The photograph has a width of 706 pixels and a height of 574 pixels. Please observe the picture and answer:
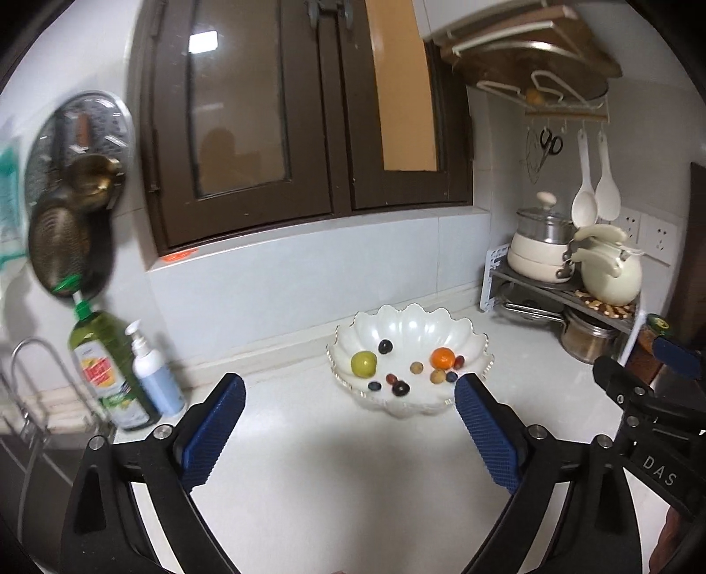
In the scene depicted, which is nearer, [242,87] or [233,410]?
[233,410]

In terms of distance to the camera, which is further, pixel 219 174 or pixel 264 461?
pixel 219 174

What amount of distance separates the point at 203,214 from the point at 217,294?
153mm

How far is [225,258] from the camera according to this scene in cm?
41.8

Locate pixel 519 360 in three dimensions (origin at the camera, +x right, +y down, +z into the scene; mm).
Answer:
(347, 123, 471)

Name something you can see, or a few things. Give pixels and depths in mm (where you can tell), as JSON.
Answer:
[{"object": "green detergent bottle", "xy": [107, 371]}, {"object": "white pump bottle", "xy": [154, 375], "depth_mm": 340}]

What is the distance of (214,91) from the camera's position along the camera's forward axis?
34.9 cm

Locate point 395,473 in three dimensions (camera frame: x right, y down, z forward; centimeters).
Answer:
(5.9, 22.7, 30.1)

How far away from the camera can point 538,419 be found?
33.1 cm

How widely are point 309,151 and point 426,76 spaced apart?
38.2cm

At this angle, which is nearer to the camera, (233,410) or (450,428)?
(233,410)

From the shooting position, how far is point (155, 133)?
32.8cm

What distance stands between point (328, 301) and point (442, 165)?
44.0 cm

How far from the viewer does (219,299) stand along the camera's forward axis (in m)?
0.44

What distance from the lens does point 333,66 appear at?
1.312 feet

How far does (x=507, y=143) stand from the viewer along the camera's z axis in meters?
0.55

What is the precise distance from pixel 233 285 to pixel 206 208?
156 millimetres

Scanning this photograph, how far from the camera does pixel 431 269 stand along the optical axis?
60.1 centimetres
